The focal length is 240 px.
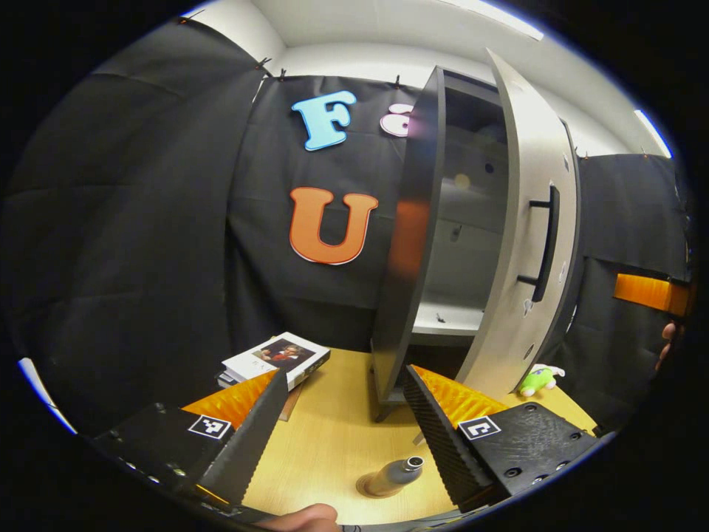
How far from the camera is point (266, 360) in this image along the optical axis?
51.3 centimetres

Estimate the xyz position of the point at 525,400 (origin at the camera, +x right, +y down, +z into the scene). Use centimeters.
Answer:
(54.4, 47.9, 48.1)

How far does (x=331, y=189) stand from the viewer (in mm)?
801

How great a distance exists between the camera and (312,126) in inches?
29.51

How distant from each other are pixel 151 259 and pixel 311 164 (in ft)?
2.105

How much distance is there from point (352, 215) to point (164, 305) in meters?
0.705

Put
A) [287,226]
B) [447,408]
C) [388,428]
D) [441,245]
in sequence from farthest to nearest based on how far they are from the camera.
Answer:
[287,226]
[441,245]
[388,428]
[447,408]

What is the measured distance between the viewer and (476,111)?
0.436 metres

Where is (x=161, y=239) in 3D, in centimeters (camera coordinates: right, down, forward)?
(-51.9, -8.4, 47.6)

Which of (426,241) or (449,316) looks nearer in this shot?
(426,241)

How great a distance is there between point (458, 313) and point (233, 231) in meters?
0.777

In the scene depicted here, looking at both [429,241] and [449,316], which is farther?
[449,316]

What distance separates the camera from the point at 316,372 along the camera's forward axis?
668mm

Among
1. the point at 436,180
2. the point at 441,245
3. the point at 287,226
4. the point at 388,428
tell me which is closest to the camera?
the point at 436,180

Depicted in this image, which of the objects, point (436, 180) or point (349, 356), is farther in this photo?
point (349, 356)

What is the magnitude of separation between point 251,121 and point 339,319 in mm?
949

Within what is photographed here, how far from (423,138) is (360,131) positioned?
1.595 feet

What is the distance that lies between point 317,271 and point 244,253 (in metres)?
0.282

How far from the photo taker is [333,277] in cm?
84.9

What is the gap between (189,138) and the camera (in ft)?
1.495

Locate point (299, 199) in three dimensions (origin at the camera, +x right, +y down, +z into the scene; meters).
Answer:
(-0.196, -0.271, 0.797)

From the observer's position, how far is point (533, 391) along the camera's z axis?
1.512 ft

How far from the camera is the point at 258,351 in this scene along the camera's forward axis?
0.545 metres
